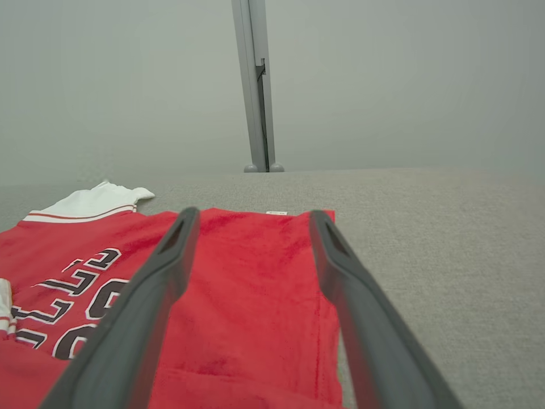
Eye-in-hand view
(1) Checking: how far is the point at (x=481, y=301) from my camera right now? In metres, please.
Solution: 0.228 metres
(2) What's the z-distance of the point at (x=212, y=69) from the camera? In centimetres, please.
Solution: 63.1 centimetres
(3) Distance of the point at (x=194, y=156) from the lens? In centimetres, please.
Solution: 76.3 centimetres
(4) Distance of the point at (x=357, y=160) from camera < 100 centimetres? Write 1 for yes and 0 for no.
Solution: 1
